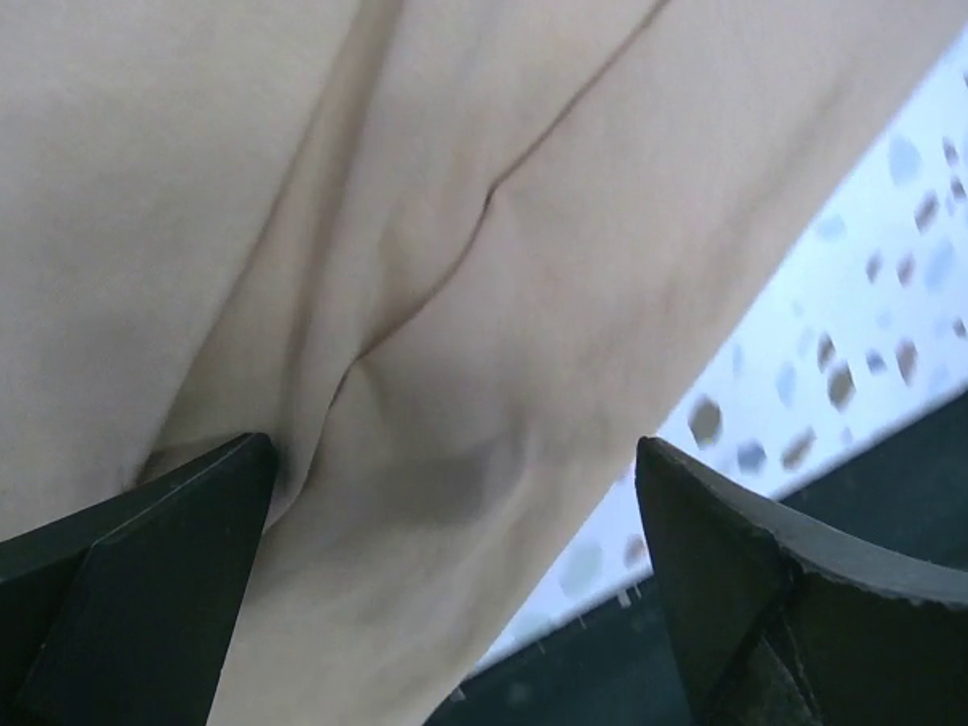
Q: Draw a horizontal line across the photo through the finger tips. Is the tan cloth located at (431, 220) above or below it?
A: Above.
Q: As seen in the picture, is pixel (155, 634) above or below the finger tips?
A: Below.
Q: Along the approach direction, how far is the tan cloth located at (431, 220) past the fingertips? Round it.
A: 5 cm.
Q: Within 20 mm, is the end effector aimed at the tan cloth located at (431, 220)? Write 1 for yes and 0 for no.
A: 0
